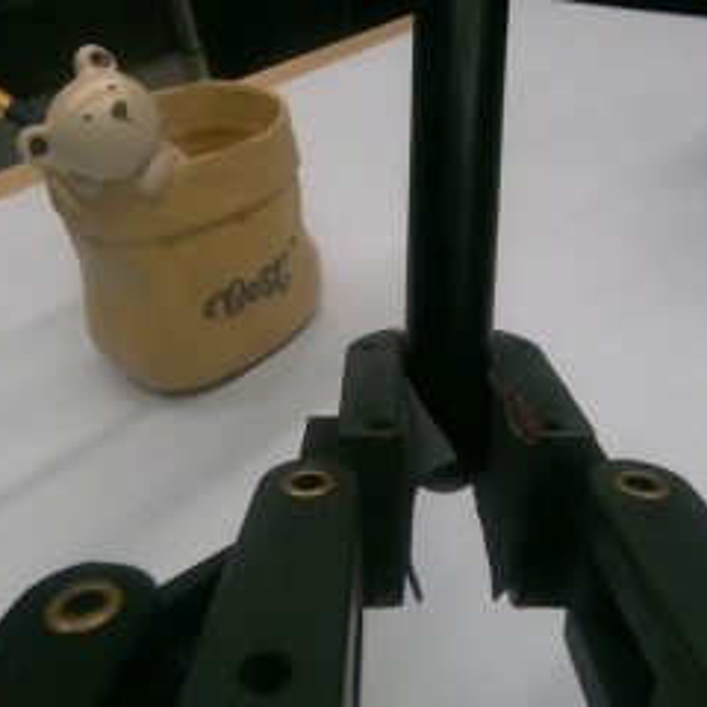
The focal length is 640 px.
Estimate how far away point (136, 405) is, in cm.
21.6
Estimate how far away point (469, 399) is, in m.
0.084
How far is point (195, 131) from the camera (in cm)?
23.0
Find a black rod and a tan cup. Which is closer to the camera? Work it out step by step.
Black rod: pixel (466, 148), depth ≈ 7.6 cm
Tan cup: pixel (198, 257), depth ≈ 18.8 cm
Comparison: 7.6 < 18.8
Closer to the camera: black rod
